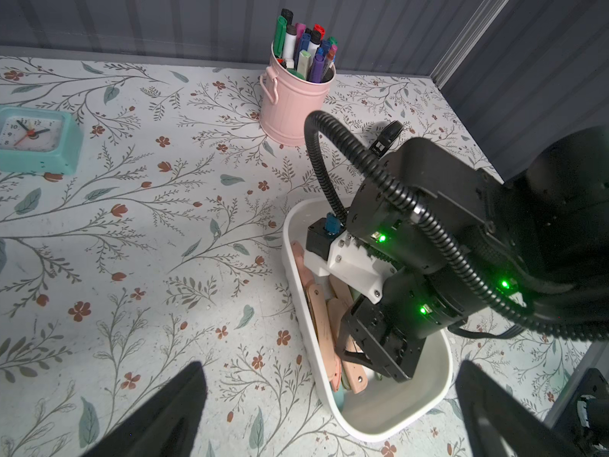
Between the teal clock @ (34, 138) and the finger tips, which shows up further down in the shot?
the finger tips

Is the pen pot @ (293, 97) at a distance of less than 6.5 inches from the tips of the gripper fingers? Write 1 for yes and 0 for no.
0

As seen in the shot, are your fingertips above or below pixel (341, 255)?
below

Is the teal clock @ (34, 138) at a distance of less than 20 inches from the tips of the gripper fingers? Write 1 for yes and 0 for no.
1

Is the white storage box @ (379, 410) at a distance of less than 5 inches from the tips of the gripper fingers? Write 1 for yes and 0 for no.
0

